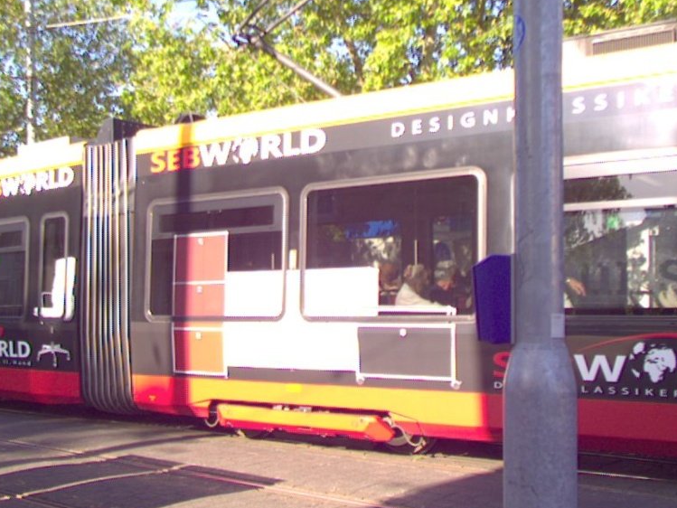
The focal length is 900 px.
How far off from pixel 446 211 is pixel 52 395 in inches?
199

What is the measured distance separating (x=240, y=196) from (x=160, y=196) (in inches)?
49.6

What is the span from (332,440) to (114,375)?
8.95ft

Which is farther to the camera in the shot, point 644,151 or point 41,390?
point 41,390

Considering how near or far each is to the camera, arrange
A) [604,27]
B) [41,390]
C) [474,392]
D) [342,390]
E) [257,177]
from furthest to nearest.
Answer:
[41,390] > [257,177] > [342,390] > [474,392] > [604,27]

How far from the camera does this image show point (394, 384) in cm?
791

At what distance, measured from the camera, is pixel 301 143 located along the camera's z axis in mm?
8571

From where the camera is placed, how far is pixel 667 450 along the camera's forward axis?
6.73 m

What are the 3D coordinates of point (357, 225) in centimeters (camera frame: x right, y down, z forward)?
(16, -24, 816)

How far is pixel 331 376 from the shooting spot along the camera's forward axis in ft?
27.0

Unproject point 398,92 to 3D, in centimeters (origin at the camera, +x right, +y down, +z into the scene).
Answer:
(52, -138, 808)

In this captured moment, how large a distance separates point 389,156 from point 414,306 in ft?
4.50

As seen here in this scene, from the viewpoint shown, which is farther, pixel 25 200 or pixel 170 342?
pixel 25 200

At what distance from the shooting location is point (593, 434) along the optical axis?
697 cm

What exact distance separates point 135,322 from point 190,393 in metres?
1.15

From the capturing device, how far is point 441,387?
25.2 ft

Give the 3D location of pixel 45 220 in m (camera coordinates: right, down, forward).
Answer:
(-3.54, -0.40, 10.77)

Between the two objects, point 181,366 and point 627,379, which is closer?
point 627,379

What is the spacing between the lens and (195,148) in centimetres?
926

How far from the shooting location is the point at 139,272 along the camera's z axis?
32.0ft

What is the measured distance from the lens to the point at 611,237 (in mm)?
9324

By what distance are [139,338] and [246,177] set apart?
2154 millimetres

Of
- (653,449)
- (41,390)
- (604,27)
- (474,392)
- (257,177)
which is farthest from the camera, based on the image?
(41,390)
